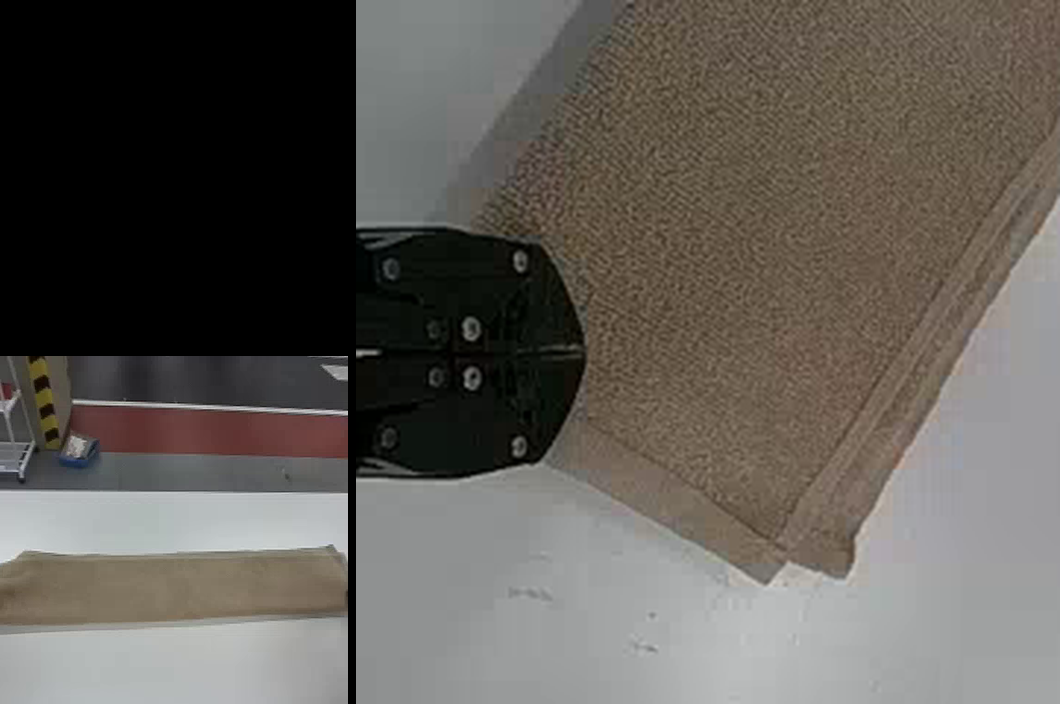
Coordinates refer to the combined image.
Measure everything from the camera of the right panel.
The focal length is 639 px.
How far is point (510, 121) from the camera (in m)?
0.187
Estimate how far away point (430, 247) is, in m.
0.144
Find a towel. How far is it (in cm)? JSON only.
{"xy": [796, 264], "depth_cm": 22.7}
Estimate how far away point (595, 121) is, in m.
0.191
